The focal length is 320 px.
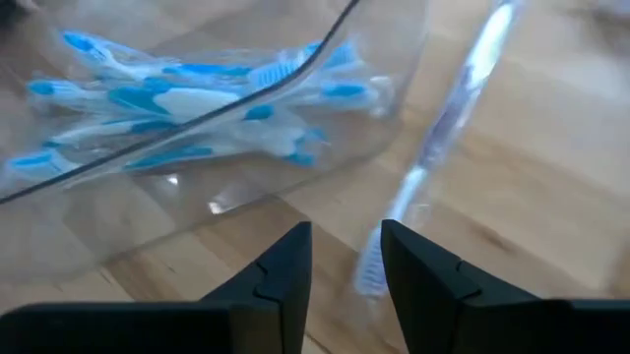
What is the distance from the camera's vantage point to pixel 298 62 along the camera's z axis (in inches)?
6.75

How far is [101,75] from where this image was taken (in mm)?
193

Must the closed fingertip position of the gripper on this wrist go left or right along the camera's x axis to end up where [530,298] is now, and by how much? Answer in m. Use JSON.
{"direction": "right", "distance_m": 0.028}

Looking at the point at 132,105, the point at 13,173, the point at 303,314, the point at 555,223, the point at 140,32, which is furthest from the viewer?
the point at 140,32

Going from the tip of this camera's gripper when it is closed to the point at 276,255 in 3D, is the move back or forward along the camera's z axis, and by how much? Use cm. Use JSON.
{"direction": "back", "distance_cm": 3.3}

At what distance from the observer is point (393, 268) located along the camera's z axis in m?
0.090

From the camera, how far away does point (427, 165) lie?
15.8cm

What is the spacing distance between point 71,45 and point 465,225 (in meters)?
0.249

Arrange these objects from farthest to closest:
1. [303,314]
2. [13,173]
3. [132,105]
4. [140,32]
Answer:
[140,32], [13,173], [132,105], [303,314]

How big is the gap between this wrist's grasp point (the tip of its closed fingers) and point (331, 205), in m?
0.051

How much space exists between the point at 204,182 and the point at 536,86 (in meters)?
0.183

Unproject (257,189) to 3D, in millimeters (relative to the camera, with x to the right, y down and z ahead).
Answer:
(-34, 6, 169)

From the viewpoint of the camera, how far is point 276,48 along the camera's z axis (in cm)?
20.5

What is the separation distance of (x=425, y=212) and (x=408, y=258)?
0.076 meters

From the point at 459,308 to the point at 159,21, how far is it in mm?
271

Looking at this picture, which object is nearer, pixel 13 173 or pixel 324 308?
pixel 324 308

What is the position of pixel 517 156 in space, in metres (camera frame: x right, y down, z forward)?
(0.094, -0.010, 0.151)

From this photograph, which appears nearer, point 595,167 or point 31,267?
point 595,167

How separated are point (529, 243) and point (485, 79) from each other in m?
0.088

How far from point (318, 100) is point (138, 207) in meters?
0.117

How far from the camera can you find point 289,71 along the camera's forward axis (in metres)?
0.167

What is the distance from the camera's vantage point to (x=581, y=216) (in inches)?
5.37

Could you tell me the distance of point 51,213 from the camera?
18.7 centimetres

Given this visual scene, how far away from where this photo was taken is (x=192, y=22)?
230 mm

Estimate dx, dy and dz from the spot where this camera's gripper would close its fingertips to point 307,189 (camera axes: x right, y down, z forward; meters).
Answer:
(-0.018, -0.012, 0.056)

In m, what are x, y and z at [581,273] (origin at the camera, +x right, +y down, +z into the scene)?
(0.106, 0.039, 0.129)
